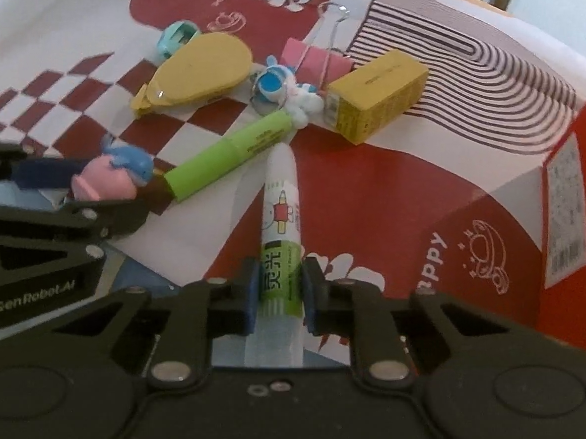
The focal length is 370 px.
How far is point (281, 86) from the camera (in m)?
0.24
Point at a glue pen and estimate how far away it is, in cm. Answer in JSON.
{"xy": [277, 340], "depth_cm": 12.0}
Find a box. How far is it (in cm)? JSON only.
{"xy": [381, 90], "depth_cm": 21.3}
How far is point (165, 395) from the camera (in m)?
0.05
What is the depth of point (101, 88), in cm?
23.9
